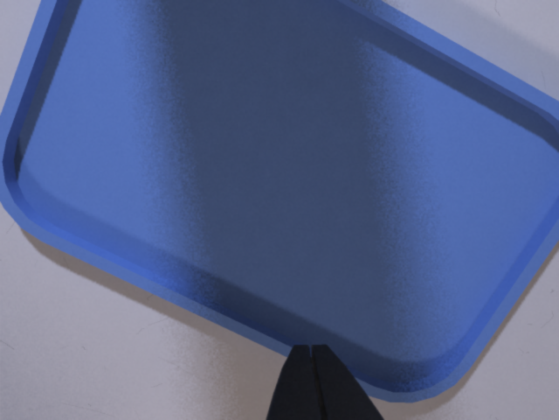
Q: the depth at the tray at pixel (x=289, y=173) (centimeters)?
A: Approx. 20.9 centimeters.
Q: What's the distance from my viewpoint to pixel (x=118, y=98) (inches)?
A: Approx. 8.0 inches.
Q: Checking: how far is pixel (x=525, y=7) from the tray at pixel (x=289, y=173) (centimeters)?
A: Approx. 13.5 centimeters.
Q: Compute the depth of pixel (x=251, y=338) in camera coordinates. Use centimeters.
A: Approx. 21.9 centimeters.
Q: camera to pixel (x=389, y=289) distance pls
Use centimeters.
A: Approx. 22.1 centimeters.
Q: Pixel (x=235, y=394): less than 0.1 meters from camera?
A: Nope.
